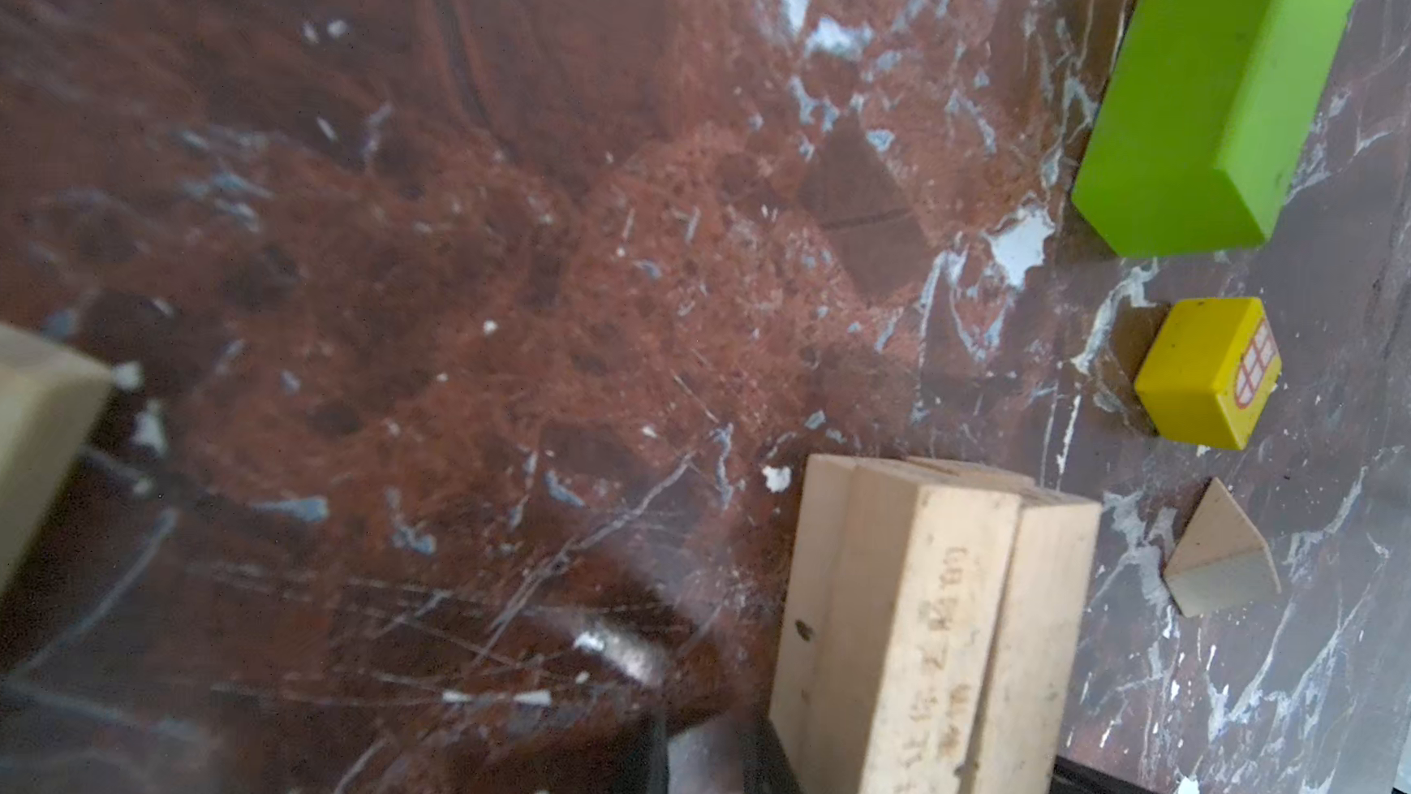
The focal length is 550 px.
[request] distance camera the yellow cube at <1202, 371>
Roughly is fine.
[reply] 14 cm
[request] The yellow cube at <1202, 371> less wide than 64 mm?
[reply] yes
